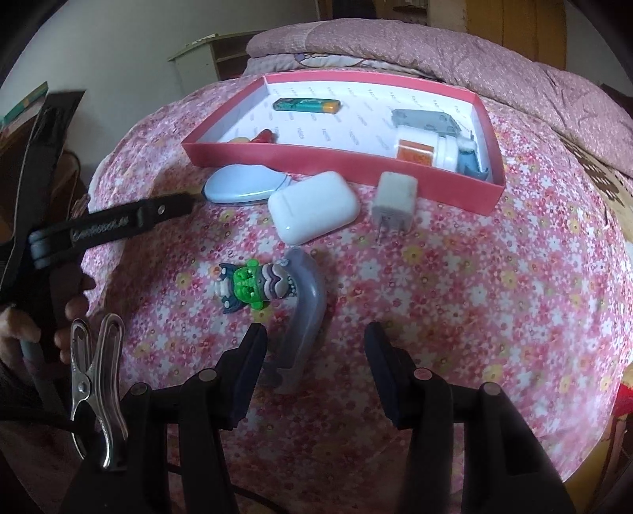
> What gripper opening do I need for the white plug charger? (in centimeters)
~2.6 centimeters
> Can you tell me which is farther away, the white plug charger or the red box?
The red box
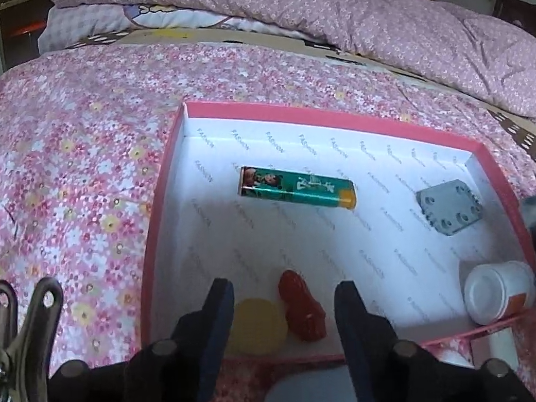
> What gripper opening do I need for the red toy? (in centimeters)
~1.8 centimeters
